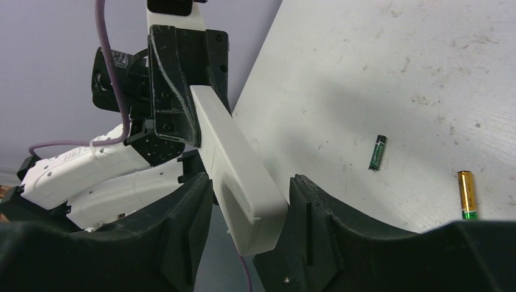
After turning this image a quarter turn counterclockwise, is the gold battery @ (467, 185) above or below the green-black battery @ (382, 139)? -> above
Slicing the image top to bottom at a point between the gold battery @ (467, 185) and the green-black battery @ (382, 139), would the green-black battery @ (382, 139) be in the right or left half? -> left
